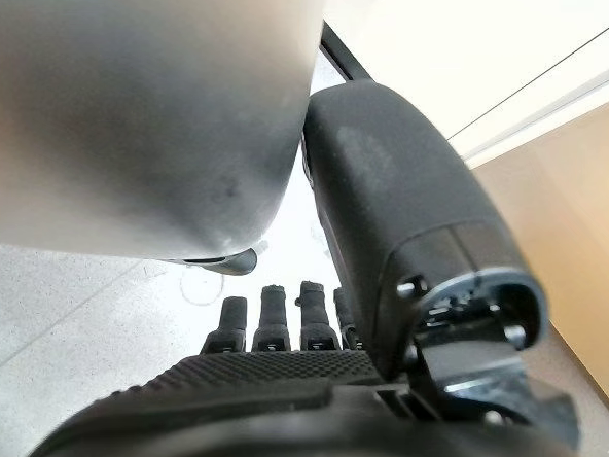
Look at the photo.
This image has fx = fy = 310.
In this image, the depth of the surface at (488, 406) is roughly 4.7 centimetres.
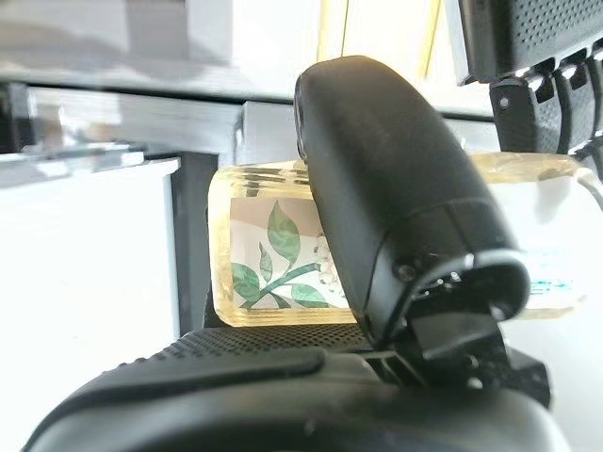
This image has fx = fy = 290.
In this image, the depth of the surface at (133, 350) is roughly 49.9 centimetres.
